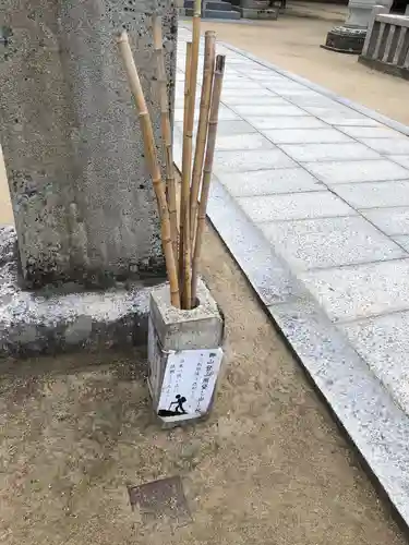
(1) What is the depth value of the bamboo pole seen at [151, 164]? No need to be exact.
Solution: approximately 2.4 m
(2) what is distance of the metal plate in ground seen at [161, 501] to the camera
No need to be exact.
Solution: approximately 2.6 m
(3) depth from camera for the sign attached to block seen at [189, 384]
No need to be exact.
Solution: approximately 2.7 m
